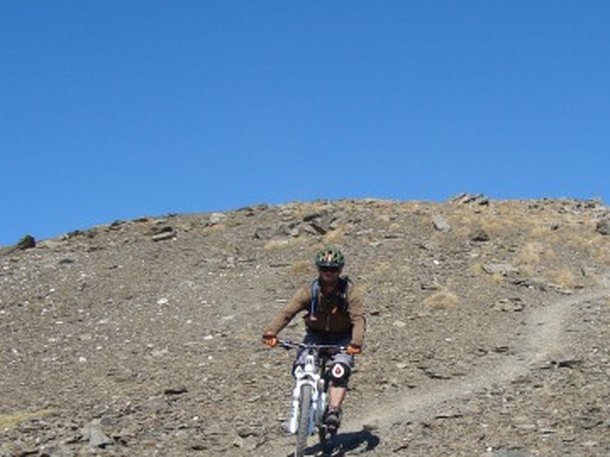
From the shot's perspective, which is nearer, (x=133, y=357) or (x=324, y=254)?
(x=324, y=254)

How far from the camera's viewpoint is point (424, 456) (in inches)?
540

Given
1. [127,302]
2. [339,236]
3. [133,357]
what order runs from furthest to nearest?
[339,236] → [127,302] → [133,357]

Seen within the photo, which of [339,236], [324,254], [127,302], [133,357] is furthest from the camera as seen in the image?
[339,236]

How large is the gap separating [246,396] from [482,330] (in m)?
6.72

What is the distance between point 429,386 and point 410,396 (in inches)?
26.6

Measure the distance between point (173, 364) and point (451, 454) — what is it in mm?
7729

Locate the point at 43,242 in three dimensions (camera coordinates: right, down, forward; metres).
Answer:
(-8.67, 0.53, 32.85)

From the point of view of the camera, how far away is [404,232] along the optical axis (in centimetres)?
3058

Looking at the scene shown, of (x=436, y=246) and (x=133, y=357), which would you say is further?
(x=436, y=246)

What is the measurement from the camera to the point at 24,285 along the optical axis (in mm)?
27930

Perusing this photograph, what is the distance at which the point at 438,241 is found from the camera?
29.8 meters

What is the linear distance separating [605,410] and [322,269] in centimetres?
500

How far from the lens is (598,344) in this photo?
1886 cm

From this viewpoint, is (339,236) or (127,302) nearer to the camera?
(127,302)

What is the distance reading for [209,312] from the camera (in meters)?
23.9

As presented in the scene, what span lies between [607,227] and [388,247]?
8.97 m

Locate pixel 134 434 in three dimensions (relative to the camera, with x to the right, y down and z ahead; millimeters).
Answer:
(-2711, 3297, 15411)

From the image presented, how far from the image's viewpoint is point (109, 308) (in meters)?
25.0

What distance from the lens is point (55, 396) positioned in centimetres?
1830

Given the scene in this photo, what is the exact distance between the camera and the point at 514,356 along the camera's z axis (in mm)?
19195

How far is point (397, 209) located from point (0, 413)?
736 inches

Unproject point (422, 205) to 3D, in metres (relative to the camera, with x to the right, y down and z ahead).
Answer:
(4.32, -0.82, 35.25)
